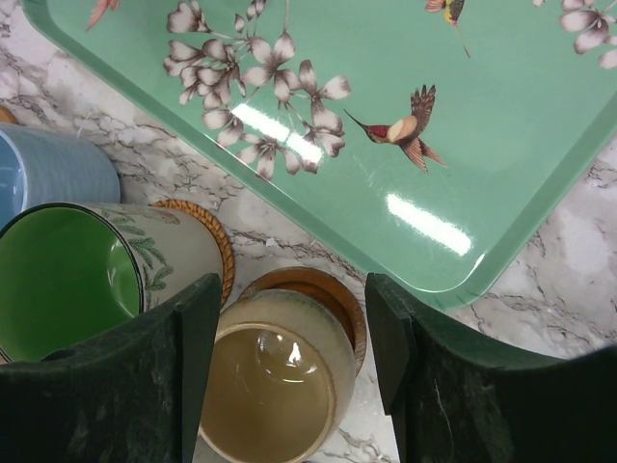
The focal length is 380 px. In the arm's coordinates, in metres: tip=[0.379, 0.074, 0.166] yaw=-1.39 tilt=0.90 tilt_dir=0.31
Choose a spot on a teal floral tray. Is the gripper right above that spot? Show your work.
Teal floral tray: pixel (418, 130)
Going straight down, the gripper lands at: (328, 257)
Offset right in the picture ≈ 0.068 m
Offset up in the picture ≈ 0.094 m
Picture right, in the arm's axes = (cos(yaw), sin(yaw)) = (cos(-1.39), sin(-1.39)) = (0.180, -0.984)
Picture up, in the arm's axes = (-sin(yaw), cos(yaw)) = (0.984, 0.180)
Move = offset right × picture right + offset up × picture up = 0.068 × (0.180, -0.984) + 0.094 × (0.984, 0.180) = (0.105, -0.050) m
Goal = tip + move = (0.379, 0.074) + (0.105, -0.050) = (0.484, 0.024) m
Distance to move = √(0.105² + (-0.050)²) = 0.116 m
Lined up (within 0.02 m)? 0.116 ≥ 0.02, so no
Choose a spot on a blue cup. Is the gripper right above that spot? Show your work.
Blue cup: pixel (45, 166)
Going straight down, the gripper lands at: (328, 257)
Offset right in the picture ≈ -0.177 m
Offset up in the picture ≈ 0.063 m
Picture right, in the arm's axes = (cos(yaw), sin(yaw)) = (cos(-1.39), sin(-1.39)) = (0.180, -0.984)
Picture up, in the arm's axes = (-sin(yaw), cos(yaw)) = (0.984, 0.180)
Move = offset right × picture right + offset up × picture up = -0.177 × (0.180, -0.984) + 0.063 × (0.984, 0.180) = (0.030, 0.186) m
Goal = tip + move = (0.379, 0.074) + (0.030, 0.186) = (0.409, 0.260) m
Distance to move = √(0.030² + 0.186²) = 0.188 m
Lined up (within 0.02 m)? 0.188 ≥ 0.02, so no
